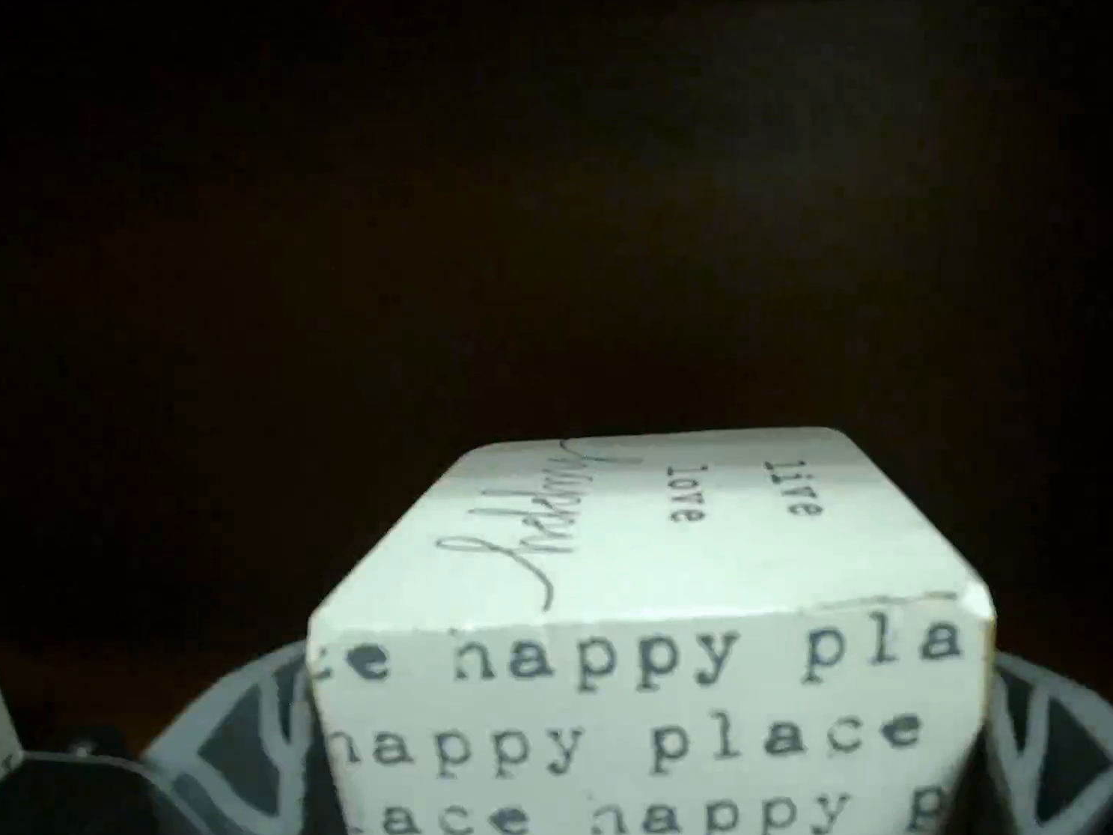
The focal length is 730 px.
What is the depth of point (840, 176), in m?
0.249
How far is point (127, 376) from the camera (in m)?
0.286
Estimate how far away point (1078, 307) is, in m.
0.251
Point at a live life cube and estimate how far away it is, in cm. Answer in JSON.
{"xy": [648, 699], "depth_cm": 8.3}
